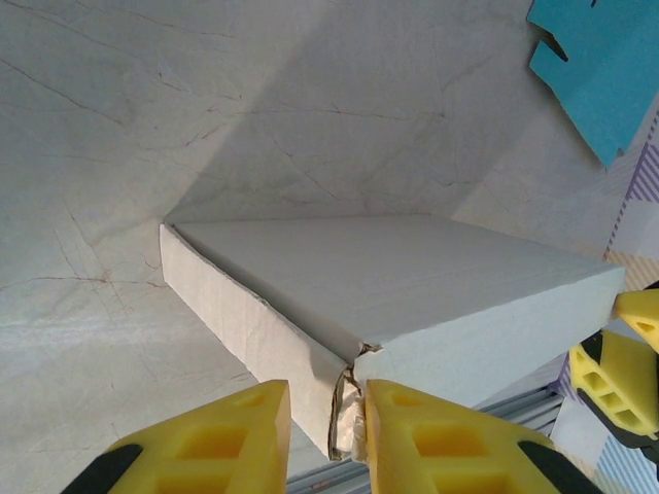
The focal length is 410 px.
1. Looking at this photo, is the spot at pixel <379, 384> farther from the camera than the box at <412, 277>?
No
